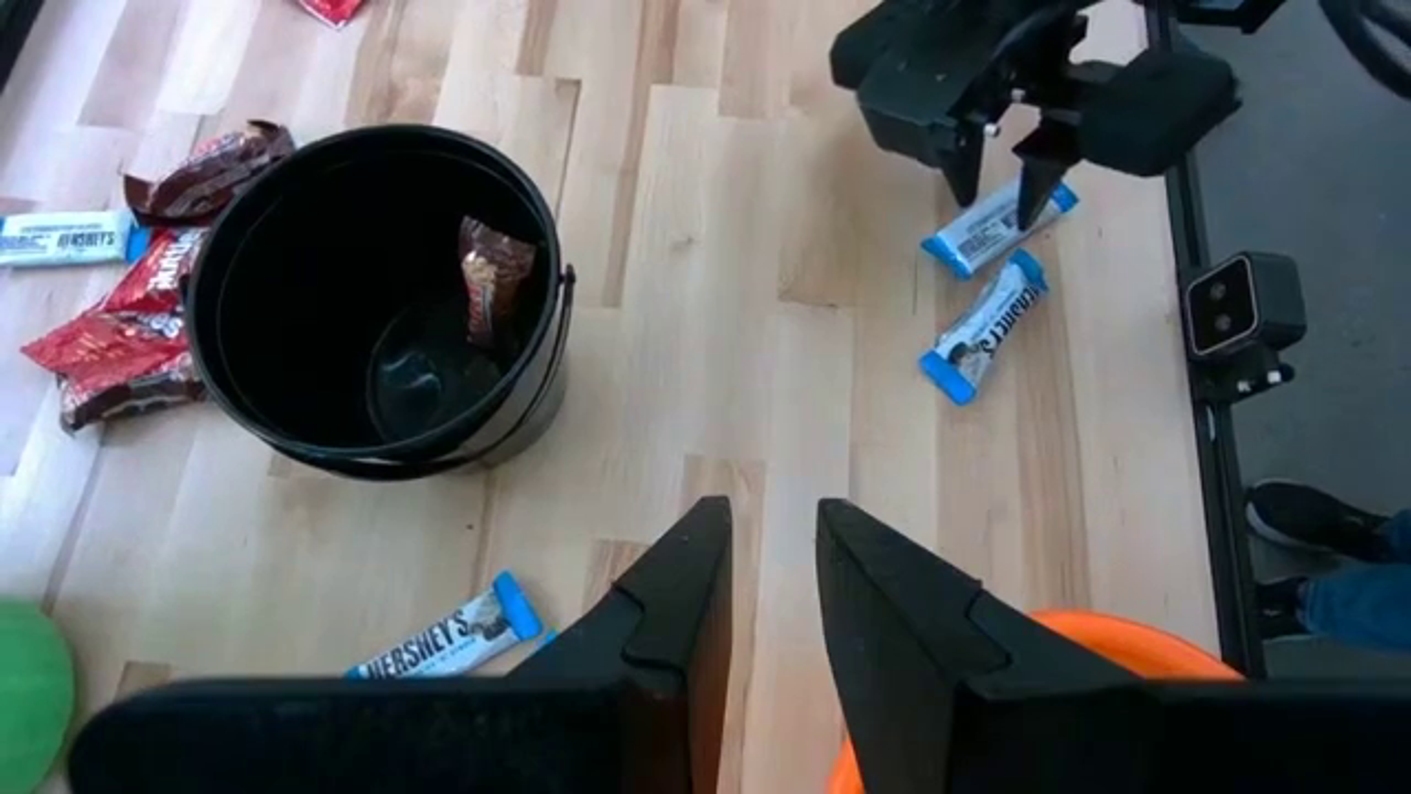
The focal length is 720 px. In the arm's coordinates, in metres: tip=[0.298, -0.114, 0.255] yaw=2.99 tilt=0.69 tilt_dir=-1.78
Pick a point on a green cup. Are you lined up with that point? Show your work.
Green cup: pixel (36, 664)
Spot straight below the gripper: (714, 617)
Offset right in the image ≈ -0.301 m
Offset up in the image ≈ -0.022 m
Image right, in the arm's axes = (cos(yaw), sin(yaw)) = (cos(2.99), sin(2.99)) = (-0.989, 0.151)
Image up, in the arm's axes = (-sin(yaw), cos(yaw)) = (-0.151, -0.989)
Move = offset right × image right + offset up × image up = -0.301 × (-0.989, 0.151) + (-0.022) × (-0.151, -0.989) = (0.301, -0.024) m
New position = tip + move = (0.298, -0.114) + (0.301, -0.024) = (0.599, -0.138) m
Length of the move = √(0.301² + (-0.024)²) = 0.302 m
Lined up (within 0.02 m)? 0.302 ≥ 0.02, so no
